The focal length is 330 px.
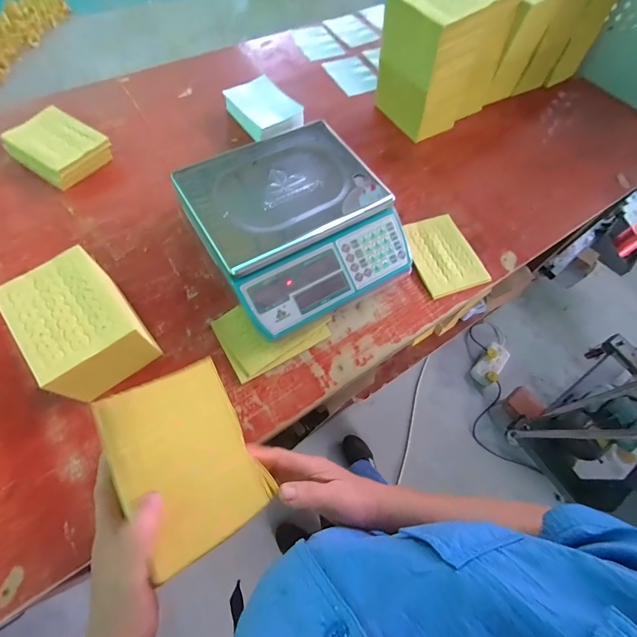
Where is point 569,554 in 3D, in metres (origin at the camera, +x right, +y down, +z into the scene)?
(0.159, 0.150, 0.208)

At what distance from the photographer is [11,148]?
638mm

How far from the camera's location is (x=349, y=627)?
0.666ft

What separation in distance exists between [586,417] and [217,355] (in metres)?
1.18

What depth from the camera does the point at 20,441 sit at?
45.5 cm

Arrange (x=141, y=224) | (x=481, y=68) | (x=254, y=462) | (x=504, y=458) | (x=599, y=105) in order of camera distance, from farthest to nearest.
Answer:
(x=504, y=458)
(x=599, y=105)
(x=481, y=68)
(x=141, y=224)
(x=254, y=462)

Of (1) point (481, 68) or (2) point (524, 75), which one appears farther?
(2) point (524, 75)

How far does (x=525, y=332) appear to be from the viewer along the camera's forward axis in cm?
148.7

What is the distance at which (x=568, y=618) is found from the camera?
172 millimetres

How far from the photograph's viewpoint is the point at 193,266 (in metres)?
0.58

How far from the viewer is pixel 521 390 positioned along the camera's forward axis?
1222mm

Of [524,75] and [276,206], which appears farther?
[524,75]

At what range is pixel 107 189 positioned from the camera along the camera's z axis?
645mm

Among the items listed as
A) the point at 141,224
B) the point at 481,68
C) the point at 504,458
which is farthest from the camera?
the point at 504,458

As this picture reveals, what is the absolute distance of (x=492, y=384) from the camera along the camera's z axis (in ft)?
4.66

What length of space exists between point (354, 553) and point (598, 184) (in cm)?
91.2

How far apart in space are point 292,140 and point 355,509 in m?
0.58

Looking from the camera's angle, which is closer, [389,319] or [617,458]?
[389,319]

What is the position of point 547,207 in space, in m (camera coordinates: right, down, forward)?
(0.475, -0.231, 0.684)

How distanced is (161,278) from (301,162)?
310mm

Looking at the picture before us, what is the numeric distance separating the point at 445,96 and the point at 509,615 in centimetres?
85.4

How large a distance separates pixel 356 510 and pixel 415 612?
4.93 inches

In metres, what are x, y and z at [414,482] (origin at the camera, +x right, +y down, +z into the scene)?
(0.376, 0.642, 1.290)
